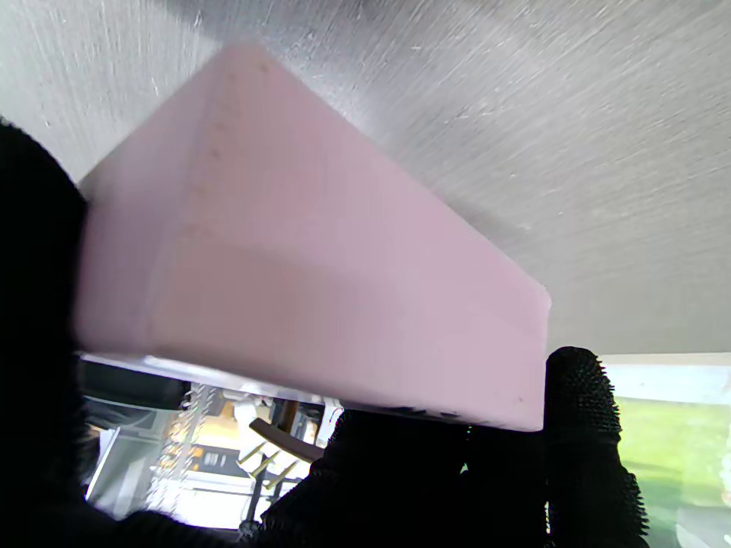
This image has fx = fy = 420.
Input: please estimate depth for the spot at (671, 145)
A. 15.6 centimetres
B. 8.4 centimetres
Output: A. 15.6 centimetres
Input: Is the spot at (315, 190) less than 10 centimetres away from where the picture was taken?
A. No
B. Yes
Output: B. Yes
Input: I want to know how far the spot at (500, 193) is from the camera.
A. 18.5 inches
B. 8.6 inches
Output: B. 8.6 inches
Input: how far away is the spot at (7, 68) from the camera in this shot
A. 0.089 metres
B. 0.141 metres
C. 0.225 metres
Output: C. 0.225 metres
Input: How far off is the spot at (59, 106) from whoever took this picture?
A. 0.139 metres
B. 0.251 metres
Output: B. 0.251 metres
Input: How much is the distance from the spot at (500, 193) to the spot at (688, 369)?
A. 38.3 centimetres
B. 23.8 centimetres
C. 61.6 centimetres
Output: A. 38.3 centimetres
